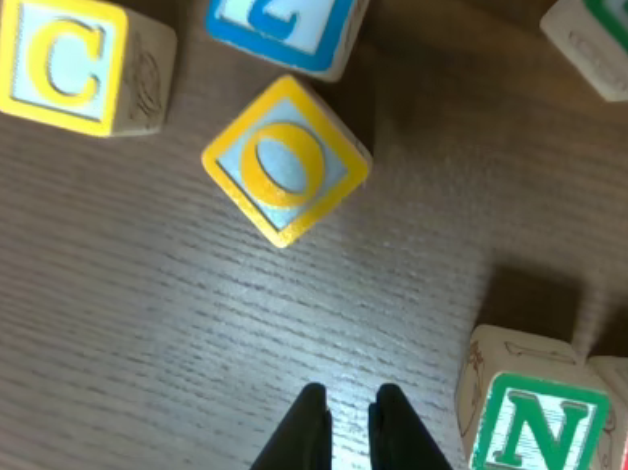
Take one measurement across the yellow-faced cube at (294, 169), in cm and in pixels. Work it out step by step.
Actual size ≈ 2.9 cm
Endpoints: (243, 113), (330, 208)
Size in pixels = √((330 - 243)² + (208 - 113)²) = 129 px
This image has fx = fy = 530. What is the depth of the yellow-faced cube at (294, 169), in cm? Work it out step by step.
Distance from the camera = focal length · actual size / size in pixels = 530 · 2.9 / 129 = 11.9 cm
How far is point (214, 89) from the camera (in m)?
0.148
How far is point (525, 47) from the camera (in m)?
0.140
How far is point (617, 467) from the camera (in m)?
0.133
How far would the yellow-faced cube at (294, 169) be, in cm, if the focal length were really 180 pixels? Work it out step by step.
Distance from the camera = focal length · actual size / size in pixels = 180 · 2.9 / 129 = 4.0 cm
